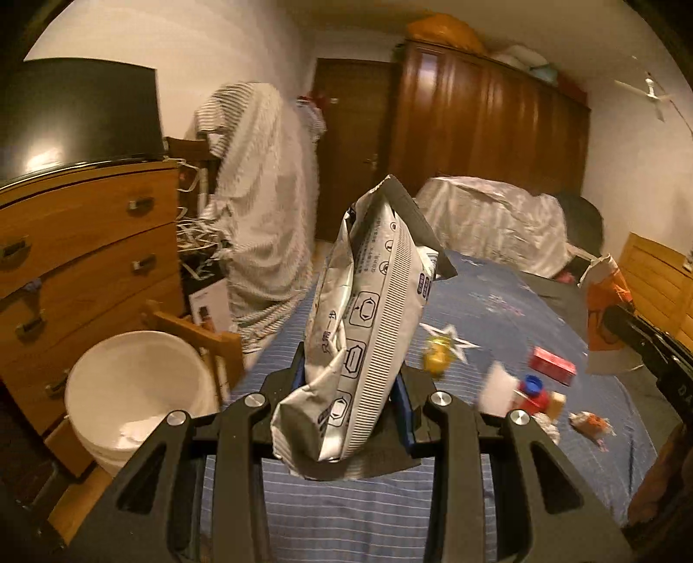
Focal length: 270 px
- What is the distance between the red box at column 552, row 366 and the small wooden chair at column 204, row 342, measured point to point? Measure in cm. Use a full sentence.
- distance from the red box at column 552, row 366 to the small wooden chair at column 204, row 342 is roughly 72.1 centimetres
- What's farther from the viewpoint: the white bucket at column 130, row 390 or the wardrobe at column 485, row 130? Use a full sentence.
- Of the white bucket at column 130, row 390 and the wardrobe at column 485, row 130, the more remote from the camera is the wardrobe.
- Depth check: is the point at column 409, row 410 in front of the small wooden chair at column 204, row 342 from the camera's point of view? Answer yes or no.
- Yes.
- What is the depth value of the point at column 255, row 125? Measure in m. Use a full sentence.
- The point at column 255, row 125 has a depth from the camera of 1.125 metres.
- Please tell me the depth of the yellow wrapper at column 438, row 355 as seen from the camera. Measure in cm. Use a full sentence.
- The range from the camera to the yellow wrapper at column 438, row 355 is 43.2 centimetres.
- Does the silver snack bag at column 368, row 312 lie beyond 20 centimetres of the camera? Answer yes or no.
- No.
